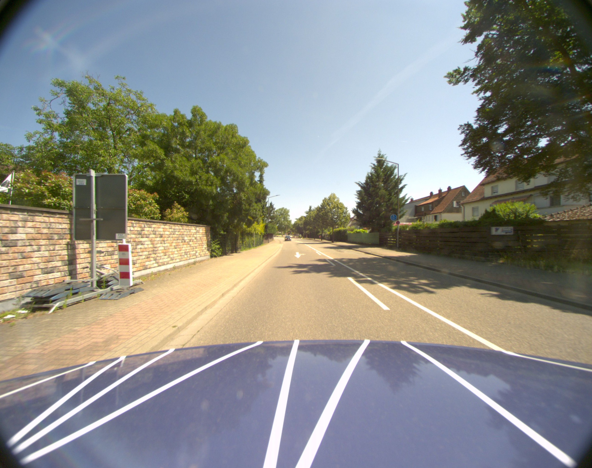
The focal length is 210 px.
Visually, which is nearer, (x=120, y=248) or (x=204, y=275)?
(x=120, y=248)

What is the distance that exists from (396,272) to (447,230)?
292 inches

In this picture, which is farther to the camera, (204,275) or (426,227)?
(426,227)

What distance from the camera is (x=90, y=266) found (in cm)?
544

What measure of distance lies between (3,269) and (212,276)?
190 inches

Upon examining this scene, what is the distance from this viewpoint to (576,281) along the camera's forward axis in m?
6.95

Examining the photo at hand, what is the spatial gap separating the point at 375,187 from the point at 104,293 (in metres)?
24.8

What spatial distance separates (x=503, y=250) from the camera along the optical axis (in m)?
10.7

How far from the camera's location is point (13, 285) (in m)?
4.00

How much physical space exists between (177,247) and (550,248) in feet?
63.6

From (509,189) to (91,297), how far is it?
4109 centimetres

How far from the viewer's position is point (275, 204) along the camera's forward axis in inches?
2124

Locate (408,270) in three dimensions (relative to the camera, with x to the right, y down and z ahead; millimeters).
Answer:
(5236, 1607, 9728)

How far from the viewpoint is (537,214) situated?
23.1 metres

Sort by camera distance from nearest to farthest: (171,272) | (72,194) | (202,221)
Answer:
(72,194), (171,272), (202,221)

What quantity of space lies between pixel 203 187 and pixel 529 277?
589 inches

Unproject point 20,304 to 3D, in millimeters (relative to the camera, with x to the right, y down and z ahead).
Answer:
(-5127, 1263, 3852)

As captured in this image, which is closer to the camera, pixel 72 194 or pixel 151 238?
pixel 72 194

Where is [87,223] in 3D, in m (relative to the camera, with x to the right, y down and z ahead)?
(-4.94, -0.31, 4.89)

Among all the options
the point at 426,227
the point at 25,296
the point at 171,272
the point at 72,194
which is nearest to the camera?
the point at 25,296

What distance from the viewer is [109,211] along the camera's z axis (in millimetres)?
4931

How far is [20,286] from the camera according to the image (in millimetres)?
4124

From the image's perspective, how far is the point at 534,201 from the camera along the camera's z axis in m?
24.8
